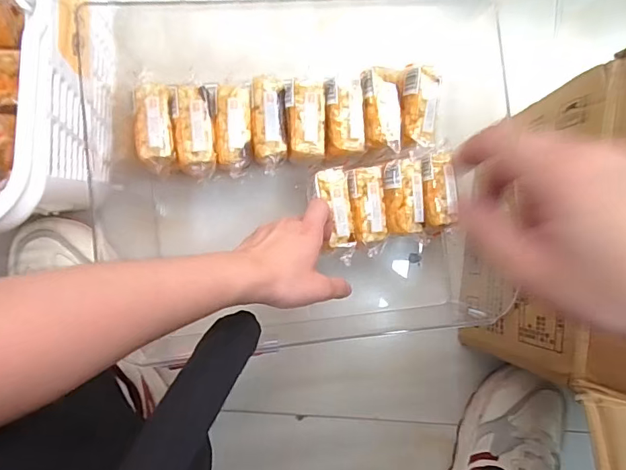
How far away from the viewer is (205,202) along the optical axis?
1.637 ft

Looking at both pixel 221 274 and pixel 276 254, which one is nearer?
pixel 221 274

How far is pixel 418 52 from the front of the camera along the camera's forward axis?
485mm

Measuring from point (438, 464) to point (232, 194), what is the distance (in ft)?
1.220

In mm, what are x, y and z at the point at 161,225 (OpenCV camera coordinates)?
(-159, -10, 487)

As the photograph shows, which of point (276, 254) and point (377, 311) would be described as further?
point (377, 311)

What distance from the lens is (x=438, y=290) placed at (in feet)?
1.670

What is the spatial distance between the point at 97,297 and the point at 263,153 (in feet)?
0.854

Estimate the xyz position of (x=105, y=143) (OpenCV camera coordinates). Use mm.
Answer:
(-196, -87, 442)

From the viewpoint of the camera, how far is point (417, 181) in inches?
18.26

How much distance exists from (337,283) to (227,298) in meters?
0.120

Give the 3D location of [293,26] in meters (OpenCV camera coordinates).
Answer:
(-0.020, -0.220, 0.486)

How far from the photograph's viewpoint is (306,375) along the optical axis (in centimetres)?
49.9

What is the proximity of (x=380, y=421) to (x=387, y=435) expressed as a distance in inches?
0.68

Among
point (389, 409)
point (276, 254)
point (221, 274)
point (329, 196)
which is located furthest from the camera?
point (389, 409)

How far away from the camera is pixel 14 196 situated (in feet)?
0.834

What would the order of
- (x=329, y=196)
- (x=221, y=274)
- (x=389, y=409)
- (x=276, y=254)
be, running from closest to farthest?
1. (x=221, y=274)
2. (x=276, y=254)
3. (x=329, y=196)
4. (x=389, y=409)

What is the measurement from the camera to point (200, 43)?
1.527ft

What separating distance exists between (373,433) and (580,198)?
40.0cm

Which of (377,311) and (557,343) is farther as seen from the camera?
(377,311)

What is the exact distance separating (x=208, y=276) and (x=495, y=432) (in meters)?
0.343

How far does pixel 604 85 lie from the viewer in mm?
335

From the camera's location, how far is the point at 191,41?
1.514 ft
